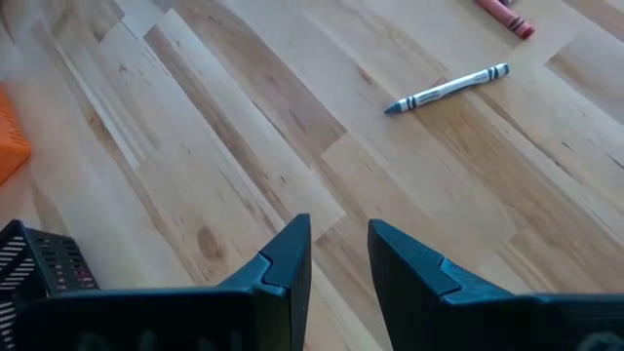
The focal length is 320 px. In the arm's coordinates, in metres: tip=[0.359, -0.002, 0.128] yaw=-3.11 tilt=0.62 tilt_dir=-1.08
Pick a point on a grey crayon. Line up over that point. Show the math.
Grey crayon: pixel (447, 89)
Spot straight below the gripper: (386, 232)
Offset right in the picture ≈ 0.050 m
Offset up in the picture ≈ 0.105 m
Picture right, in the arm's axes = (cos(yaw), sin(yaw)) = (cos(-3.11), sin(-3.11)) = (-1.000, -0.032)
Picture up, in the arm's axes = (-sin(yaw), cos(yaw)) = (0.032, -1.000)
Move = offset right × picture right + offset up × picture up = 0.050 × (-1.000, -0.032) + 0.105 × (0.032, -1.000) = (-0.047, -0.107) m
Target = tip + move = (0.359, -0.002) + (-0.047, -0.107) = (0.312, -0.109) m
Distance to move = √((-0.047)² + (-0.107)²) = 0.117 m
Already lined up (within 0.02 m)? 0.117 ≥ 0.02, so no
